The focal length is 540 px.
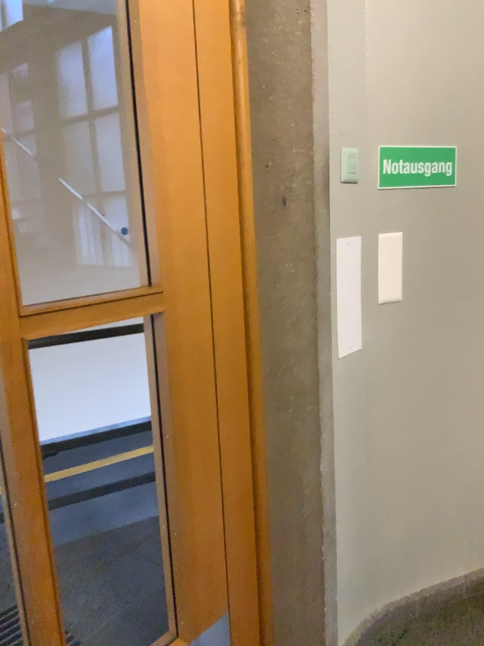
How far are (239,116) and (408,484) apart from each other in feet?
4.18

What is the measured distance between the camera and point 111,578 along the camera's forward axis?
2.12m

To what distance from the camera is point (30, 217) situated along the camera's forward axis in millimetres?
990

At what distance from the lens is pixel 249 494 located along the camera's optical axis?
1.50m

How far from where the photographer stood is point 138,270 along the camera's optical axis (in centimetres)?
118

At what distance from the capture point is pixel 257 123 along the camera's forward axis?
51.9 inches

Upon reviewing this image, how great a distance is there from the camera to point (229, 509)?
1471 millimetres

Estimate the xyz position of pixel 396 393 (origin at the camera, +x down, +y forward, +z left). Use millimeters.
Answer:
(245, 1702, -488)

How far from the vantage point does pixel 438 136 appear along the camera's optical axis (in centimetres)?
162

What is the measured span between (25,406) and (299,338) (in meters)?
0.68

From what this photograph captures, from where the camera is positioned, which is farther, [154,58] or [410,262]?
[410,262]

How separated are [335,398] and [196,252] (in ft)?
1.98

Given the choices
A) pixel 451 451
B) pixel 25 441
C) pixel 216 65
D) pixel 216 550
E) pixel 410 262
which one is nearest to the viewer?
pixel 25 441

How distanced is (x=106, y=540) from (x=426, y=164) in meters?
1.99

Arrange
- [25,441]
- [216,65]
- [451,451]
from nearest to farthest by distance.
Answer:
[25,441] → [216,65] → [451,451]

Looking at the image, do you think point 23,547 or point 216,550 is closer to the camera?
point 23,547

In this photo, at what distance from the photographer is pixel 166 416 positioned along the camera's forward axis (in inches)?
49.2

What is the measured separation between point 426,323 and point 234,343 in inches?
26.7

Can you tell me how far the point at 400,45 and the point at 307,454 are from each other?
45.8 inches

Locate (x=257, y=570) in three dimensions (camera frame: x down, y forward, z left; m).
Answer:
(0.72, 1.53, -0.05)

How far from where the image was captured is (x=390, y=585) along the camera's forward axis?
1824mm

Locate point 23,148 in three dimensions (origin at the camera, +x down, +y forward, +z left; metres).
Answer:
(-0.30, 0.97, 0.39)

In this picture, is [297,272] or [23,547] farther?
[297,272]
